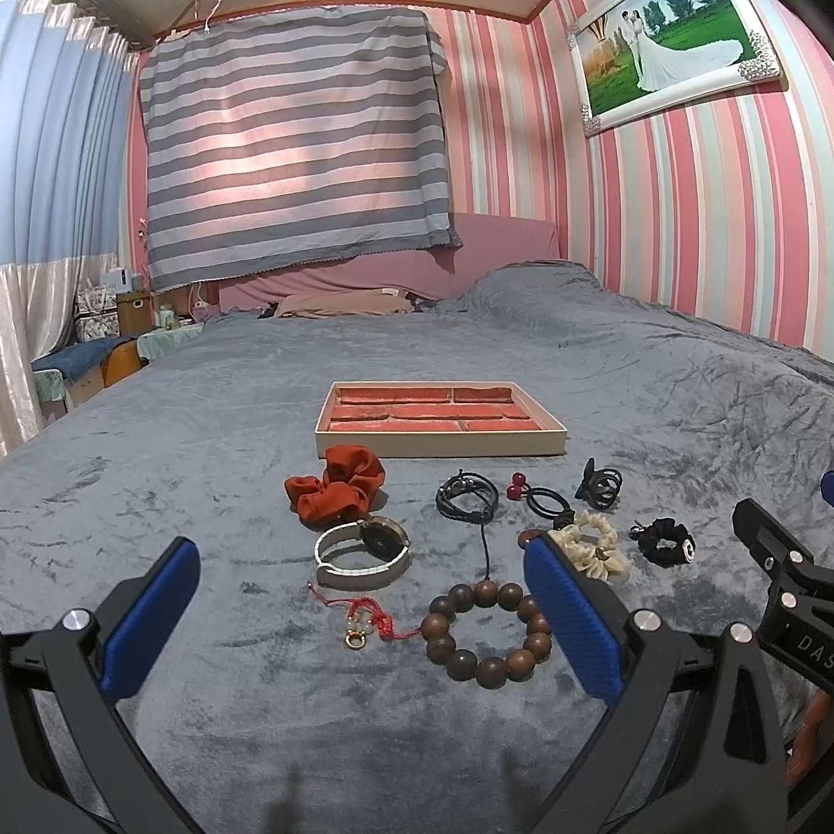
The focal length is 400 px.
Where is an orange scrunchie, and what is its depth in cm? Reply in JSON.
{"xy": [353, 476], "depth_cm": 38.5}
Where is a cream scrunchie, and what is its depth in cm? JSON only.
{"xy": [599, 560], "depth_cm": 26.9}
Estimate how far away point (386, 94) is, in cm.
162.1
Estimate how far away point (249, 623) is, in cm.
25.4
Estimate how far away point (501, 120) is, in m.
1.79
